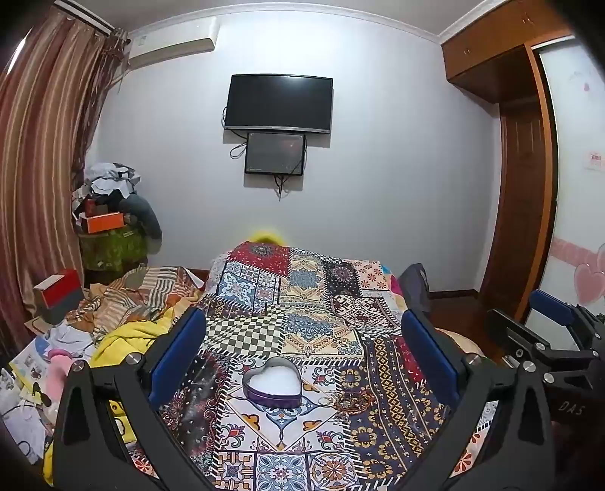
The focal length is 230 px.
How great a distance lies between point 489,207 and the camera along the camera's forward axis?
5.573ft

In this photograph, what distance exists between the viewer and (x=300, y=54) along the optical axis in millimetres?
1322

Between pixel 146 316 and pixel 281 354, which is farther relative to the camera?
pixel 146 316

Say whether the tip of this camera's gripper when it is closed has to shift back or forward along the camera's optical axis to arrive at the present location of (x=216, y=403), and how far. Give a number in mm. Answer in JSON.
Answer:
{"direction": "forward", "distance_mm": 166}

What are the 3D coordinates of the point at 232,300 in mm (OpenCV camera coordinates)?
(-220, 177, 685)

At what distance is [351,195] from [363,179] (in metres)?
0.143

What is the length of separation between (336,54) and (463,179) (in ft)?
4.836

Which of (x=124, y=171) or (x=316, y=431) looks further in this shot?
(x=124, y=171)

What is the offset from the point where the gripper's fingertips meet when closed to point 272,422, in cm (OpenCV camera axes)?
(-4.5, 23.1, 13.6)

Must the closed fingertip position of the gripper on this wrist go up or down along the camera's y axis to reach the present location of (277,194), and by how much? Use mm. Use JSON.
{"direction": "up", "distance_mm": 377}

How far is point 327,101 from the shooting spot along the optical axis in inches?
54.38

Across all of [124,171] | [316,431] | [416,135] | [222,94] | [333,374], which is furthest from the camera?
[416,135]

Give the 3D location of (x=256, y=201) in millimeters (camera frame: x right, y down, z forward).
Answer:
(-331, -294, 1604)

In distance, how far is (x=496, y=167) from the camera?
63.11 inches

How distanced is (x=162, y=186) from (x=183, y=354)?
6.008ft

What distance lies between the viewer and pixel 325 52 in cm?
132.4

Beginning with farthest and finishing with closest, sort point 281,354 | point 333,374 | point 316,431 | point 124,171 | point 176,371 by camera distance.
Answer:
1. point 124,171
2. point 281,354
3. point 333,374
4. point 316,431
5. point 176,371

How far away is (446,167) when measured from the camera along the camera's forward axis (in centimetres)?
159.3

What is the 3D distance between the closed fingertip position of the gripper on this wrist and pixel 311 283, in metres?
0.745

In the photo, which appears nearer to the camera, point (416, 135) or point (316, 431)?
point (316, 431)

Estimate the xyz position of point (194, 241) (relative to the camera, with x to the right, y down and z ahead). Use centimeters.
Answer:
(-83.9, -1.5, 164.8)

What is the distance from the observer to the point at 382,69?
137.2cm

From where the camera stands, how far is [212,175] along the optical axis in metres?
1.532

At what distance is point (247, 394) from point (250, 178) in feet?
4.782

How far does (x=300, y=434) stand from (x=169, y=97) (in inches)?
81.70

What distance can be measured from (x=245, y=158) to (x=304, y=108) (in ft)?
1.725

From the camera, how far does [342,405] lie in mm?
317
